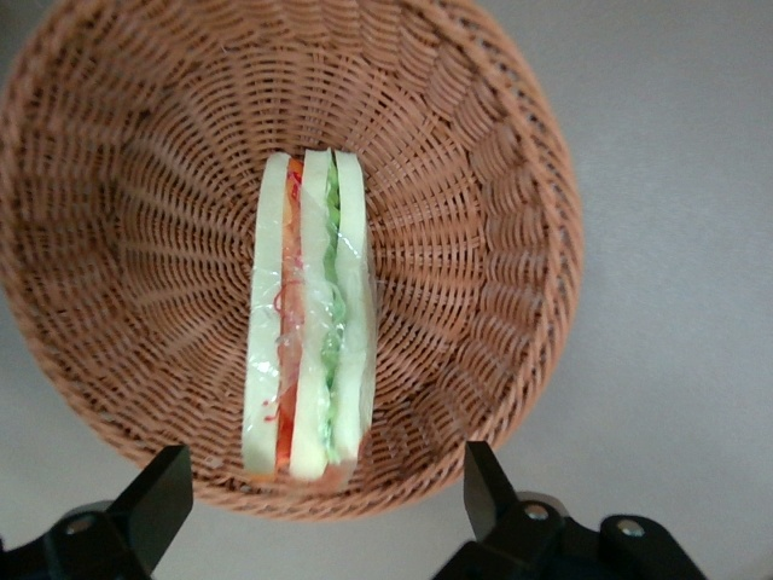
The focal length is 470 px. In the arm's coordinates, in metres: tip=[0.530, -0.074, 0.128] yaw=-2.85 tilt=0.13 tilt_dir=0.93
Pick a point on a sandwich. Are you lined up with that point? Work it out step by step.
Sandwich: at (308, 340)
Spot straight below the gripper: (364, 416)
Offset right in the image ~ -0.022 m
Offset up in the image ~ 0.031 m
Image right, in the arm's axes = (cos(yaw), sin(yaw)) = (cos(-2.85), sin(-2.85)) = (-0.958, -0.287)
Image up, in the arm's axes = (-sin(yaw), cos(yaw)) = (0.287, -0.958)
Move = offset right * image right + offset up * image up = -0.022 * (-0.958, -0.287) + 0.031 * (0.287, -0.958) = (0.030, -0.023) m
Target = tip + move = (0.530, -0.074) + (0.030, -0.023) = (0.560, -0.097) m
Length of the move = sqrt(0.030**2 + (-0.023)**2) = 0.038 m
Lined up (within 0.02 m)? 0.038 >= 0.02, so no
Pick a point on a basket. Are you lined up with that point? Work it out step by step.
Basket: at (134, 158)
Spot straight below the gripper: (364, 416)
Offset right in the image ~ -0.142 m
Offset up in the image ~ 0.103 m
Image right, in the arm's axes = (cos(yaw), sin(yaw)) = (cos(-2.85), sin(-2.85)) = (-0.958, -0.287)
Image up, in the arm's axes = (-sin(yaw), cos(yaw)) = (0.287, -0.958)
Move = offset right * image right + offset up * image up = -0.142 * (-0.958, -0.287) + 0.103 * (0.287, -0.958) = (0.166, -0.058) m
Target = tip + move = (0.530, -0.074) + (0.166, -0.058) = (0.696, -0.132) m
Length of the move = sqrt(0.166**2 + (-0.058)**2) = 0.176 m
Lined up (within 0.02 m)? 0.176 >= 0.02, so no
